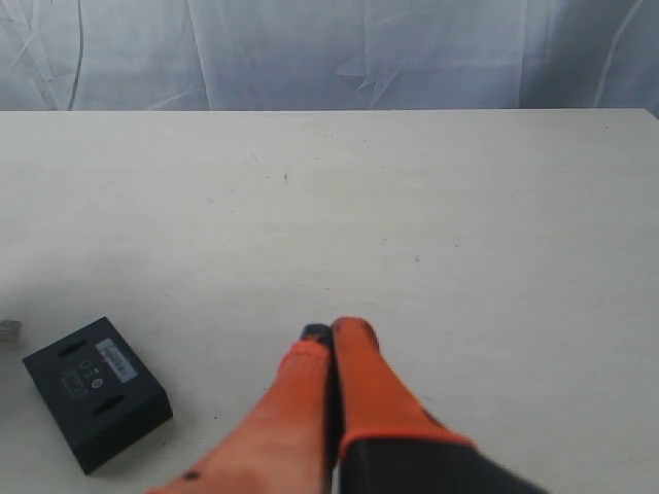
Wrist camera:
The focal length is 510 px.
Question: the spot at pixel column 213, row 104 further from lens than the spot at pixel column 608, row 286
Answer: yes

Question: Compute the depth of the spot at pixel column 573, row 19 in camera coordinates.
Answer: 716 mm

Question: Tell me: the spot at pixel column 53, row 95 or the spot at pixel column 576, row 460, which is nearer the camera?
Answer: the spot at pixel column 576, row 460

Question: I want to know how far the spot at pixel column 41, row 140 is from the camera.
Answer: 618 mm

